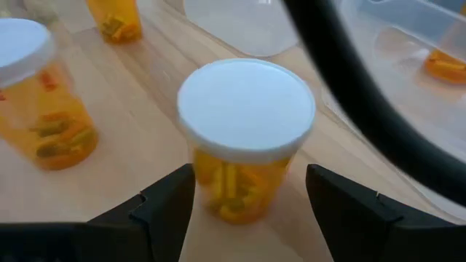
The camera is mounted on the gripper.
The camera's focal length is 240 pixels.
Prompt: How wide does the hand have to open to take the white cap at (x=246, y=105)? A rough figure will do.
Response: 43 millimetres

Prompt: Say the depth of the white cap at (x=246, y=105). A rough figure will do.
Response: 76 millimetres

